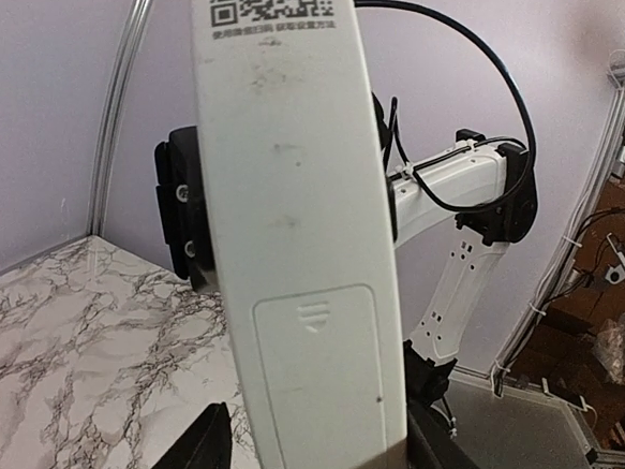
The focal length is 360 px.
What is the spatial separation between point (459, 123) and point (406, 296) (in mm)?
359

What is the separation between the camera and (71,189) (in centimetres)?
67.9

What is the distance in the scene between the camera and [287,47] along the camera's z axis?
0.203ft

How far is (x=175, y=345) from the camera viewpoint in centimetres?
54.5

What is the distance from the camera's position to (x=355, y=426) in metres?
0.068

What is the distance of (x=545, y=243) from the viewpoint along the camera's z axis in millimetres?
634

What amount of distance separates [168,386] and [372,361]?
48.5cm

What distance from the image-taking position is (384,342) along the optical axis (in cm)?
6.7

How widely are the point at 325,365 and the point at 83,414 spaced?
45.3 centimetres

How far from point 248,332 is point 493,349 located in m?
0.802

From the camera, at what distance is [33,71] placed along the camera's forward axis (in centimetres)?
46.3

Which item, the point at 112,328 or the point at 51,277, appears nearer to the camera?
the point at 112,328

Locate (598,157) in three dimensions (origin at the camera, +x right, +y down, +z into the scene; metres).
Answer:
(0.578, -0.155, 0.563)

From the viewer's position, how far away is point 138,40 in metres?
0.672

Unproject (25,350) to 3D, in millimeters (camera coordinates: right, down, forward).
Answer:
(-414, 168, 390)

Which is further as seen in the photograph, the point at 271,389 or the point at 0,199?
the point at 0,199

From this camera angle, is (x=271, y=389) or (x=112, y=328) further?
(x=112, y=328)
